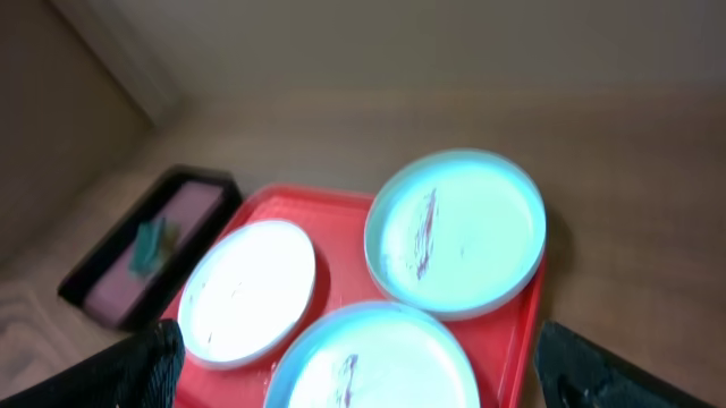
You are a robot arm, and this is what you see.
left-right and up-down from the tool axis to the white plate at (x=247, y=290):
left by 5.5 inches, then down by 8.5 inches
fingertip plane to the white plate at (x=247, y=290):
11.6 inches
